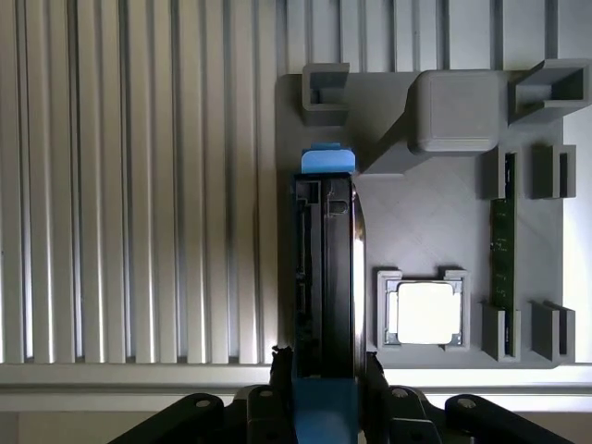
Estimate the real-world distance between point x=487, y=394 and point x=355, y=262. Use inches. Roughly 8.9 in in a straight line.
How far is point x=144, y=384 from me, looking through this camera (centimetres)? 27.5 cm, roughly.
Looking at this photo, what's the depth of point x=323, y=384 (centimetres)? Estimated at 10.6 cm.
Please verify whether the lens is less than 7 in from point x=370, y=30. No
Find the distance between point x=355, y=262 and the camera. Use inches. It's 4.6 in away.
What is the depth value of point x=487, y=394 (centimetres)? I'd say 26.7 cm.
